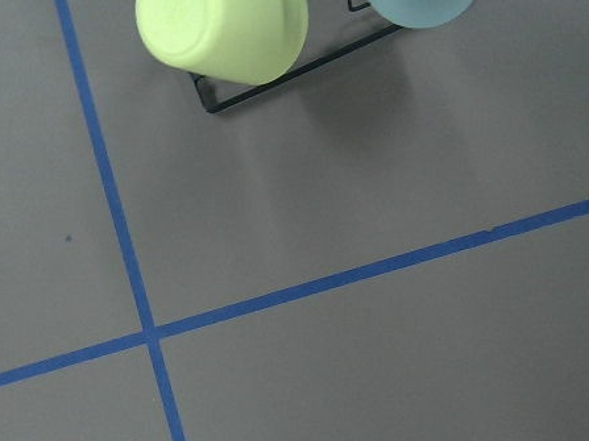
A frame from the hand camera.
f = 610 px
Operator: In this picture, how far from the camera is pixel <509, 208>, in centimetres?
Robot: 45.7 cm
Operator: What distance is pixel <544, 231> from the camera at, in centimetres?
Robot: 45.5 cm
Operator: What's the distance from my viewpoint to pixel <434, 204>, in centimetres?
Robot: 46.2 cm
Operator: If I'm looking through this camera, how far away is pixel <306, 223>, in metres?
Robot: 0.468 m
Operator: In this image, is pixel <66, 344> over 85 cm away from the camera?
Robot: No
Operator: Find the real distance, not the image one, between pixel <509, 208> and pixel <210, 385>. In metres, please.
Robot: 0.262 m
